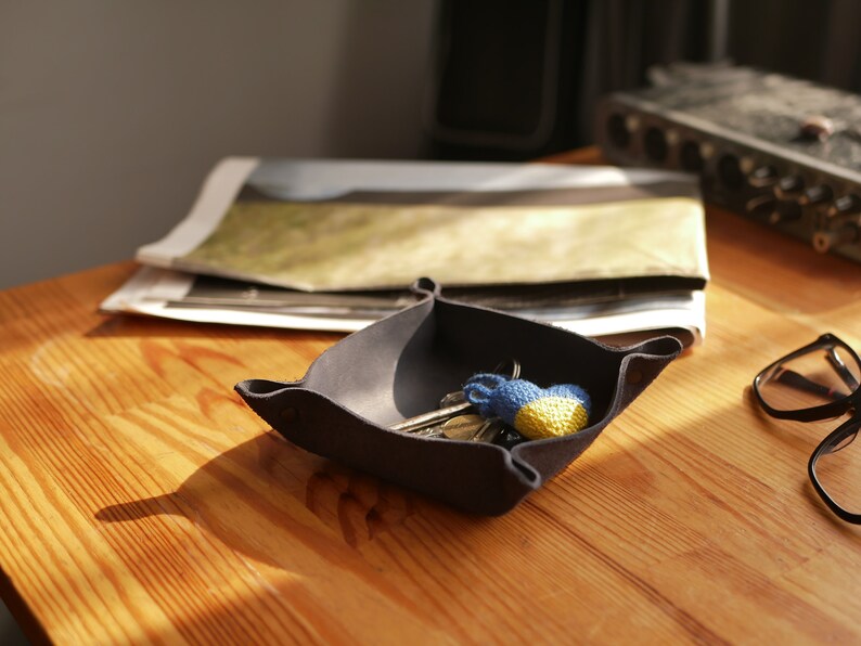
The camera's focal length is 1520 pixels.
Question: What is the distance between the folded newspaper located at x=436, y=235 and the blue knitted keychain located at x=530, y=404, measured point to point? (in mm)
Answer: About 233 millimetres, straight-line.

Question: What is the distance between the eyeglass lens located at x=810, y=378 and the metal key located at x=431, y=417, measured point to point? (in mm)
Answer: About 208 millimetres, straight-line.

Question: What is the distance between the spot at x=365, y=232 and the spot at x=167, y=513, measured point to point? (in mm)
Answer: About 278 millimetres, straight-line.

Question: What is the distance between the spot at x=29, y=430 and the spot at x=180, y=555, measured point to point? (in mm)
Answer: About 132 millimetres, straight-line.

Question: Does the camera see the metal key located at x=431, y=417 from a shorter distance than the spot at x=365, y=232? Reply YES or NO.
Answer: YES.

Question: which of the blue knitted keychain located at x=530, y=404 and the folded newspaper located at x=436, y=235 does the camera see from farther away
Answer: That would be the folded newspaper.

